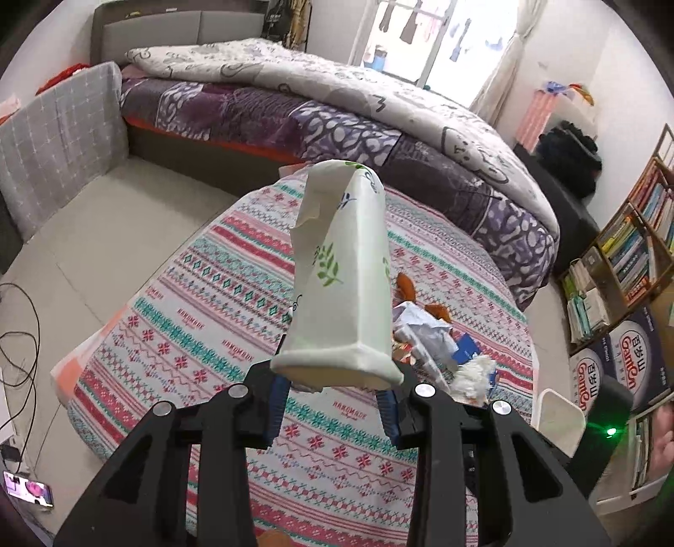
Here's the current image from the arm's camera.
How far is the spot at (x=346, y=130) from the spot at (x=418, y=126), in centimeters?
18.9 cm
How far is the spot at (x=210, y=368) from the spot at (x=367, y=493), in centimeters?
22.2 cm
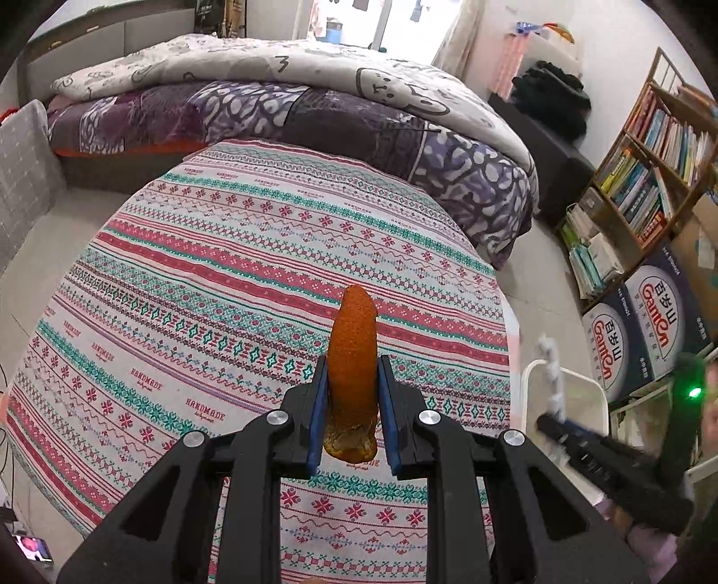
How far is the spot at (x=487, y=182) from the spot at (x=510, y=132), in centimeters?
23.0 cm
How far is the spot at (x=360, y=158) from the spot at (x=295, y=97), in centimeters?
19.9 cm
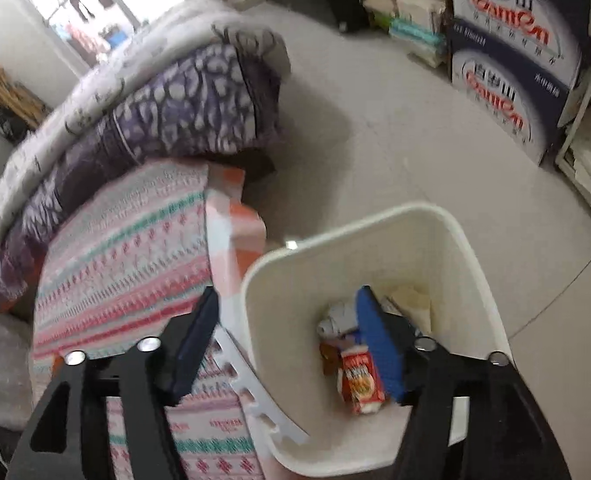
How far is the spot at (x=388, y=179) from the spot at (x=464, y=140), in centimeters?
23.7 cm
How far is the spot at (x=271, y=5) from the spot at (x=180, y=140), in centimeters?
192.1 cm
